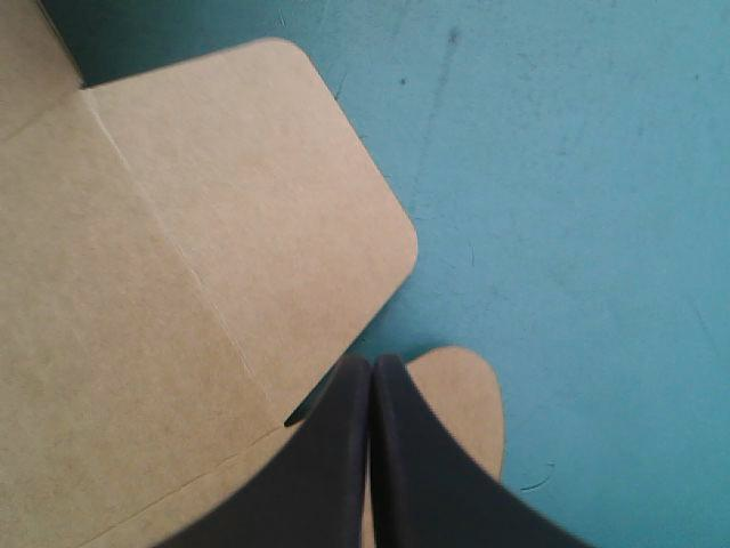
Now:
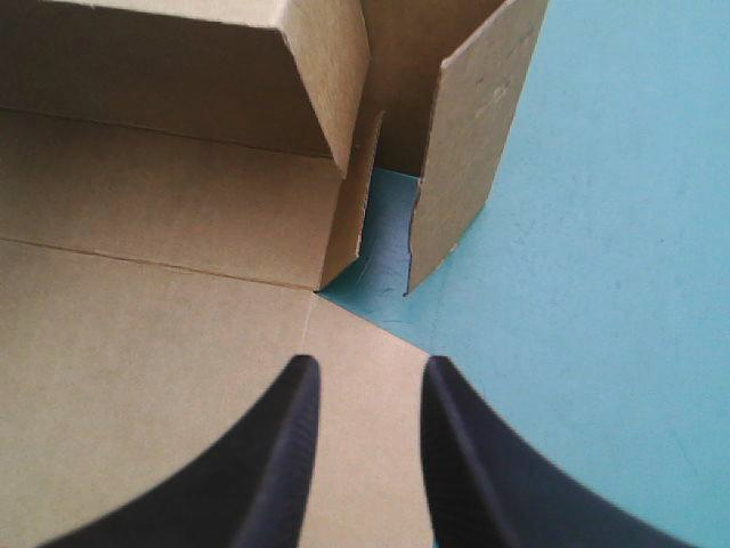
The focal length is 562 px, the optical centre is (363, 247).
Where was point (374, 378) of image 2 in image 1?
[343, 241]
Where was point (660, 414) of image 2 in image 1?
[678, 281]
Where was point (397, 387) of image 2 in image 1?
[370, 251]
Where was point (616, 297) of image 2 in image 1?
[638, 144]
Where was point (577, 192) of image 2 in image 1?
[600, 12]
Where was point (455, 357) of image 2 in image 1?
[440, 217]
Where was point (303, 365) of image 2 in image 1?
on the gripper
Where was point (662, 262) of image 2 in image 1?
[696, 101]
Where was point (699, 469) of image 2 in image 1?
[717, 342]
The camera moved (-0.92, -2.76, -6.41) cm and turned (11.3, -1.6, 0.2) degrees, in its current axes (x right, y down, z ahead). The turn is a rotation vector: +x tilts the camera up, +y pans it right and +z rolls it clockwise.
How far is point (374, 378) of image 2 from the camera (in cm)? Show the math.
In image 1: (343, 241)
Lens distortion: small
Corrected for the turn = (343, 241) rotated by (-11.3, 1.6, -0.2) degrees = (359, 353)
Parallax in y = 353 - 378 = -25 px
Pixels from centre = 353 - 247 = 106 px
Depth = (focal length × move down - pixels from centre × move ahead) / parallax = (562 × (-2.76) - 106 × (-6.41)) / (-25) = (-1551.12 - (-679.46)) / (-25) = -871.66 / (-25) = 34.9 cm
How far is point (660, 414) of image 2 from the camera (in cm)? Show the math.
In image 1: (678, 281)
Lens distortion: small
Corrected for the turn = (678, 281) rotated by (-11.3, 1.6, -0.2) degrees = (710, 395)
Parallax in x = 710 - 660 = 50 px
Pixels from centre = 710 - 363 = 347 px
Depth = (focal length × move right - pixels from centre × move ahead) / parallax = (562 × (-0.92) - 347 × (-6.41)) / 50 = (-517.04 - (-2224.27)) / 50 = 1707.23 / 50 = 34.1 cm
